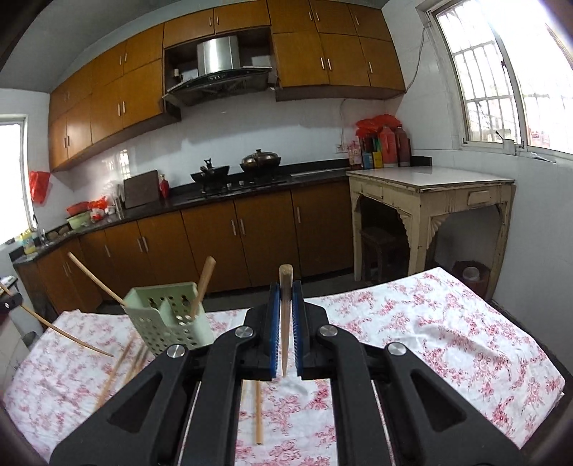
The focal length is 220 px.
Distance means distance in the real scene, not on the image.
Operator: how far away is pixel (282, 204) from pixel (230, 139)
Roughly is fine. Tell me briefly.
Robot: They're about 0.9 m apart.
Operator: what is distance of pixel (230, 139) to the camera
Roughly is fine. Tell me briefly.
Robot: 1.8 m, roughly.
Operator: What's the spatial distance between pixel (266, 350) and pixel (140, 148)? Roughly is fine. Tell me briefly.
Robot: My estimate is 2.3 m.
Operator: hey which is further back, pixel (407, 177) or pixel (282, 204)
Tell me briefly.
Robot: Pixel (282, 204) is deeper.
